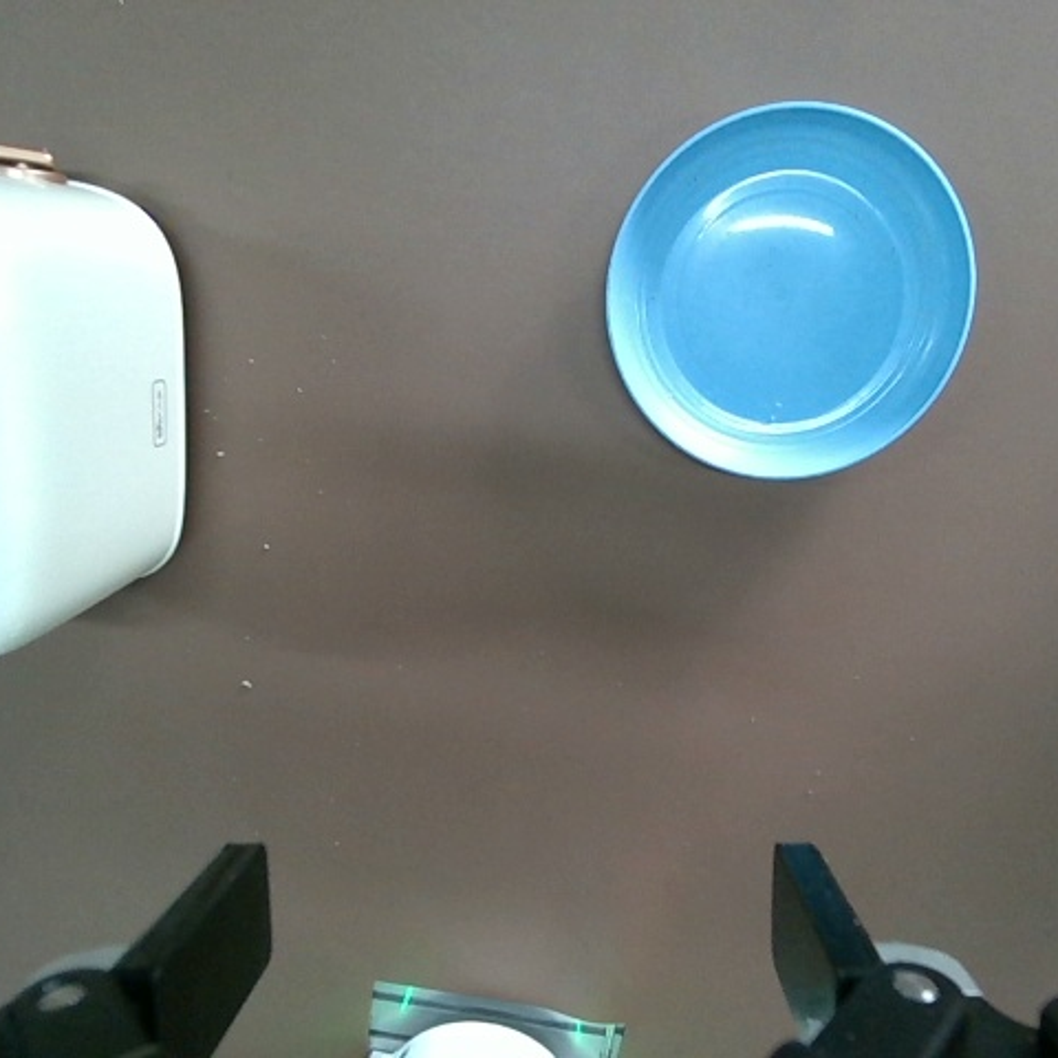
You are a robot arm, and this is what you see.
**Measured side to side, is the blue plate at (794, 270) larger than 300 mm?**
No.

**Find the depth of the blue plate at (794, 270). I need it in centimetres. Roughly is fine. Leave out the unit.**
48

